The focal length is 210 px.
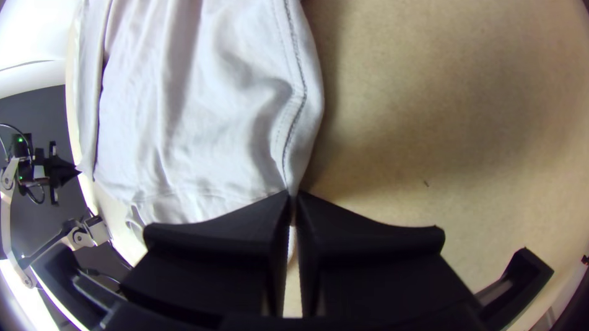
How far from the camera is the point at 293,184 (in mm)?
105

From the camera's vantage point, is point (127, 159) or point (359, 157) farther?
point (127, 159)

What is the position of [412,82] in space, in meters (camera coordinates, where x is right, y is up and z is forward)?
(0.053, 0.035, 0.078)

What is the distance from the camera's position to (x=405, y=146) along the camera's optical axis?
0.089m

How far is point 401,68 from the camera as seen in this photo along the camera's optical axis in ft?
0.257

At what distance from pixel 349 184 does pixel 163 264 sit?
9.0 cm

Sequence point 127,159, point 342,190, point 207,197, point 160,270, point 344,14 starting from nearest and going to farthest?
point 160,270, point 344,14, point 342,190, point 207,197, point 127,159

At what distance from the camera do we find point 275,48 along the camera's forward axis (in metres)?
0.088

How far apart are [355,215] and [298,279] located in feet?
0.318

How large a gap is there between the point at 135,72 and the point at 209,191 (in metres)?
0.128

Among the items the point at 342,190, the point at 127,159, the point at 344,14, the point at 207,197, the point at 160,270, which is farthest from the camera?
the point at 127,159

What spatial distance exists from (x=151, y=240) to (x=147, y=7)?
0.196 metres

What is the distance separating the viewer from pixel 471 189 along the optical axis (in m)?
0.081

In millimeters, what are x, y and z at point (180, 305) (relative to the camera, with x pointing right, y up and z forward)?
(-20, -26, 28)

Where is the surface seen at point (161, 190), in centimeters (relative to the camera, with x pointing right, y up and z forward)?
(-11.6, -2.5, 16.0)

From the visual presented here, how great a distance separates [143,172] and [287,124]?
0.516 feet

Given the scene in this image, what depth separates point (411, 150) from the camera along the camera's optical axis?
0.088 metres

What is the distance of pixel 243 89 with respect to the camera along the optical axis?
0.331 feet

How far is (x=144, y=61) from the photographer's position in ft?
0.420

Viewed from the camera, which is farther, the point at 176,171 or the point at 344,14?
the point at 176,171

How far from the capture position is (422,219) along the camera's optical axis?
0.315ft

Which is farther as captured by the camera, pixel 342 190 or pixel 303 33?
pixel 342 190

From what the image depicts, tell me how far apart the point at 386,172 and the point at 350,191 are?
21 millimetres
